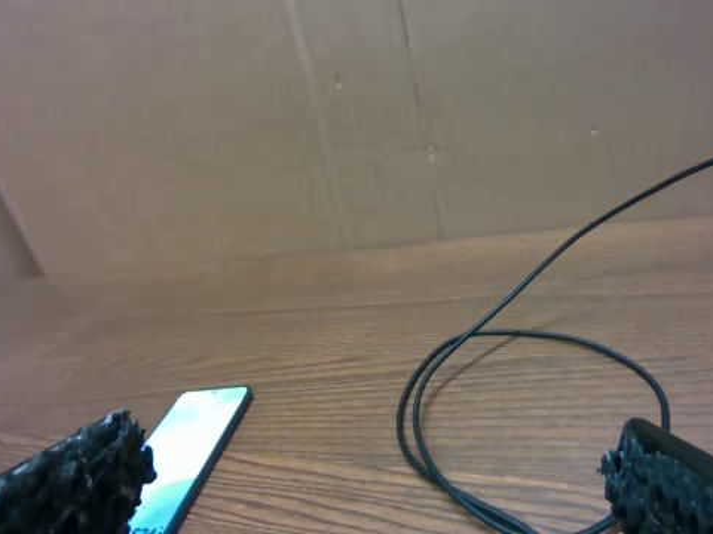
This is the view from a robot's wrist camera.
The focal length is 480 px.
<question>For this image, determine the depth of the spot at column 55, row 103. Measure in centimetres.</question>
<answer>Close to 78.6 centimetres.</answer>
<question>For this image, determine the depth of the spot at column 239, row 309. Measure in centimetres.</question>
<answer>Close to 61.6 centimetres.</answer>
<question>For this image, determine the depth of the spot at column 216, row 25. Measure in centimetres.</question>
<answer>Close to 63.2 centimetres.</answer>
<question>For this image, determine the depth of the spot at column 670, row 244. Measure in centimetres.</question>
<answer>Close to 48.1 centimetres.</answer>
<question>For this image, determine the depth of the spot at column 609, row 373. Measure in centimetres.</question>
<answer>Close to 34.6 centimetres.</answer>
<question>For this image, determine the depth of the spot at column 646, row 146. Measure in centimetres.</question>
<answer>Close to 51.1 centimetres.</answer>
